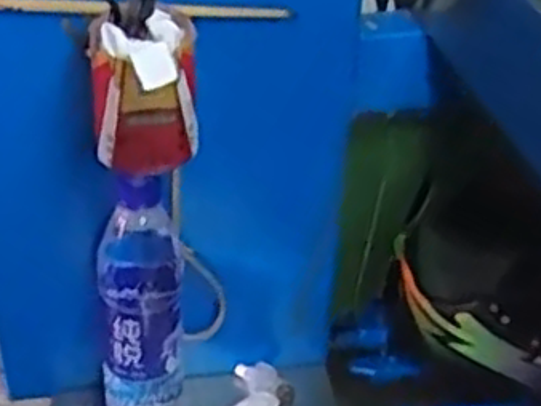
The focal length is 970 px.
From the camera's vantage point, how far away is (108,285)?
70.3 cm

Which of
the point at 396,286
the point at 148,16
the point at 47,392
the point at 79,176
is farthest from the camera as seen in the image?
the point at 396,286

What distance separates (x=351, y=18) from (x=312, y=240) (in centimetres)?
18.2

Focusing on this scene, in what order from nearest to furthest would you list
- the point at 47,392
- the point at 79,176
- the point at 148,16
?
the point at 148,16 < the point at 79,176 < the point at 47,392

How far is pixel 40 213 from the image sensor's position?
2.433ft

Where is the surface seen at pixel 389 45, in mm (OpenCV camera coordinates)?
(81, -108, 693)

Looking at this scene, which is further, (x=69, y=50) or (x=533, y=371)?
(x=533, y=371)

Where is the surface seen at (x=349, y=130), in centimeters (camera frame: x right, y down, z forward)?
(5.8, -5.3, 73.4)

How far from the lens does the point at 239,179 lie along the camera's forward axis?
2.599 ft

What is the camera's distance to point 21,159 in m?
0.714

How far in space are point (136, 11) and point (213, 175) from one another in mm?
210

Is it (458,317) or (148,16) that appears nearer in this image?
(148,16)

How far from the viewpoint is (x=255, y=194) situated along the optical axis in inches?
31.15

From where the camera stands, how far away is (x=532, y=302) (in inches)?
31.47

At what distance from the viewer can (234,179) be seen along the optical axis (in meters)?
0.794

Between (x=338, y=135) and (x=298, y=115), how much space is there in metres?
0.034

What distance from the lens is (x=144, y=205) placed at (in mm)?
663

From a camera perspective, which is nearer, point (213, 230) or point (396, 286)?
point (213, 230)

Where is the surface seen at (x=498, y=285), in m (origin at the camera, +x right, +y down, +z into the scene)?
(0.183, 0.067, 0.806)

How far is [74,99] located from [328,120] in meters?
0.192

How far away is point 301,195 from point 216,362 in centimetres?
16.8

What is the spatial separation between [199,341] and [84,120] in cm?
24.2

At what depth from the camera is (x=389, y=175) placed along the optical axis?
0.820m
